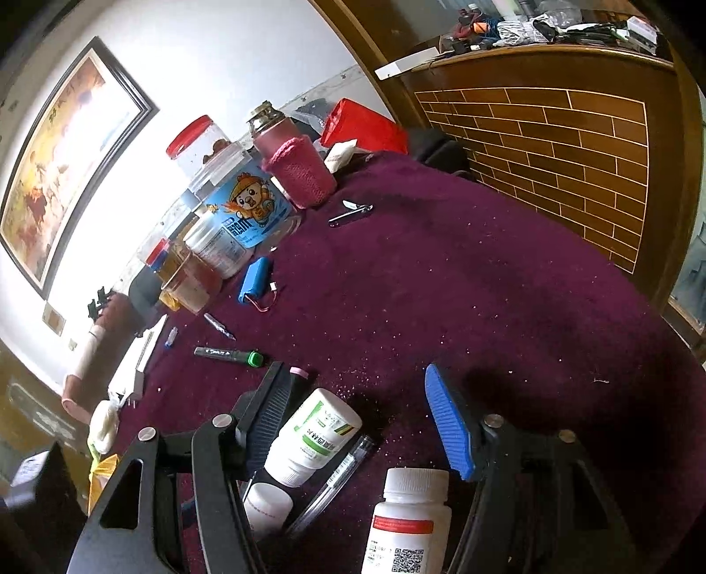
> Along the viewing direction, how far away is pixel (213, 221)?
Roughly 36.9 cm
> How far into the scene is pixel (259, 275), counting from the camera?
Roughly 32.3 cm
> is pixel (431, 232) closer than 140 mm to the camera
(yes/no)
No
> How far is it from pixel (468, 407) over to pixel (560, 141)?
Roughly 75.2 cm
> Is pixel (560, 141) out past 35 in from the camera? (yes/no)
No
